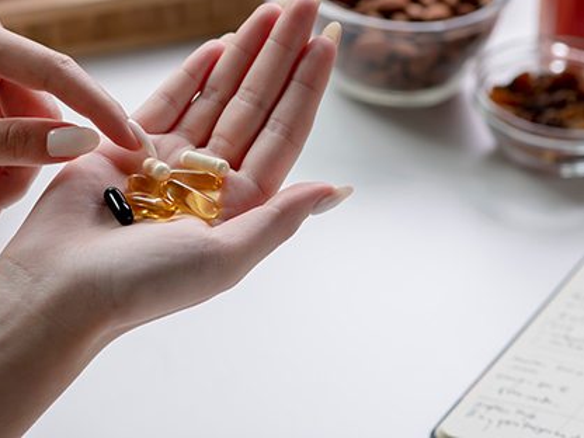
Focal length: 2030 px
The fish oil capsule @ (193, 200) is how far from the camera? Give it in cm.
90.1 cm or so.
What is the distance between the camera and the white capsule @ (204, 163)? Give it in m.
Estimated at 0.911 m.
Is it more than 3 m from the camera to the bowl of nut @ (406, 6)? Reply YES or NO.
NO
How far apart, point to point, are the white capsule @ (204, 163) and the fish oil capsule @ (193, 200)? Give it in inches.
They're about 0.8 in apart.
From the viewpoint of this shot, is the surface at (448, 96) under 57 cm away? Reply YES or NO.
NO
